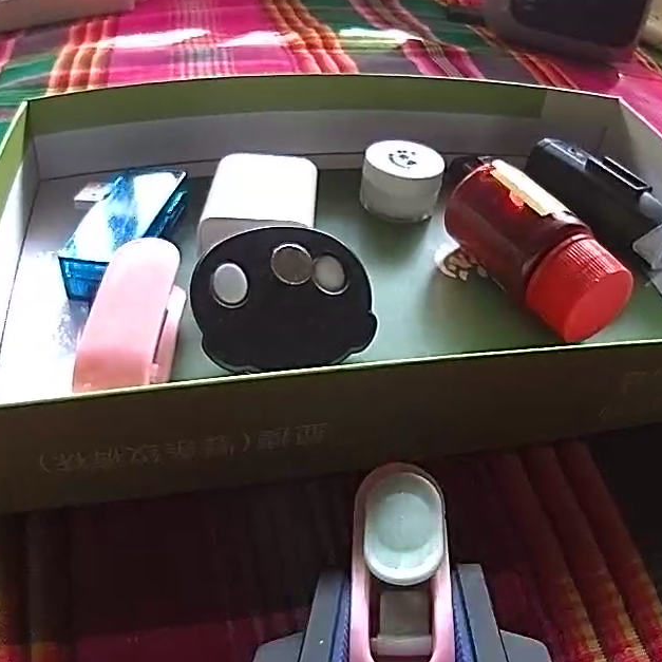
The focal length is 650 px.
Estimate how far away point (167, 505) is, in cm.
13.6
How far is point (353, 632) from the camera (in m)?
0.103
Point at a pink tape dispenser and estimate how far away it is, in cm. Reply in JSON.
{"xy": [403, 579], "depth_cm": 10.9}
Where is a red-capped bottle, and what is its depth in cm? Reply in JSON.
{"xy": [514, 226], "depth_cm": 17.9}
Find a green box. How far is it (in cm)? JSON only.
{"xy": [468, 379], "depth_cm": 13.1}
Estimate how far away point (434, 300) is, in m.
0.190
